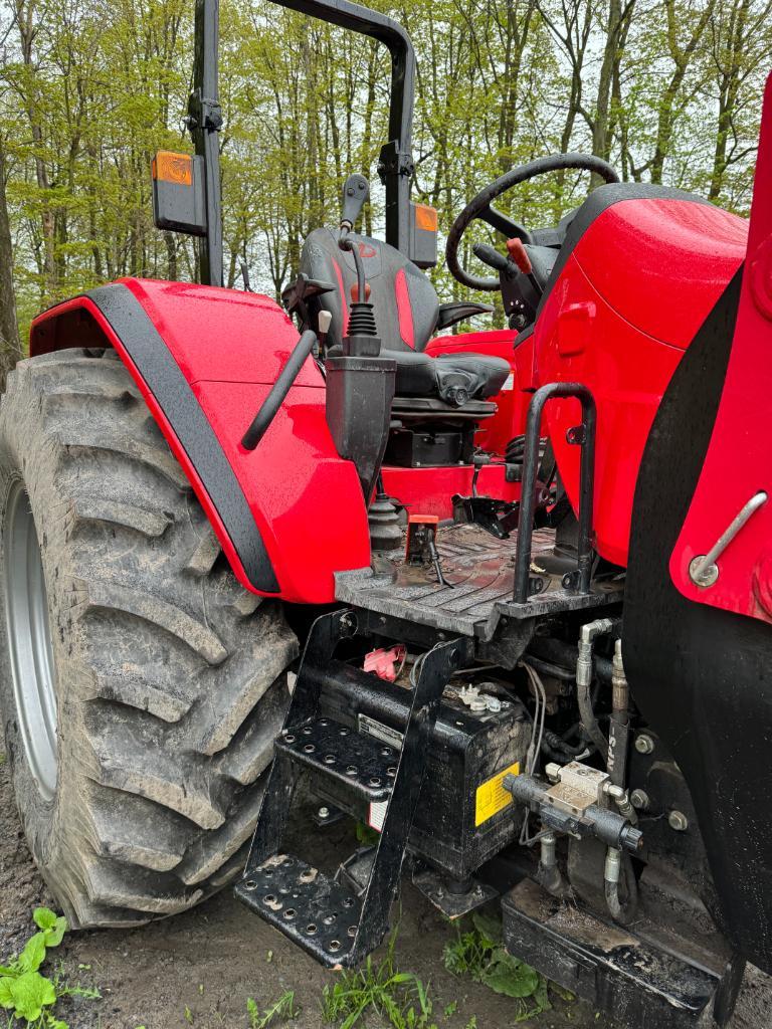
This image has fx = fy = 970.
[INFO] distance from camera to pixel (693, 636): 143 cm
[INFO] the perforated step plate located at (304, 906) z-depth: 176 cm
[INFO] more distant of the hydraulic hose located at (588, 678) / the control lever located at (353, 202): The control lever
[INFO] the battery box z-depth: 175 cm
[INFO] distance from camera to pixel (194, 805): 190 cm
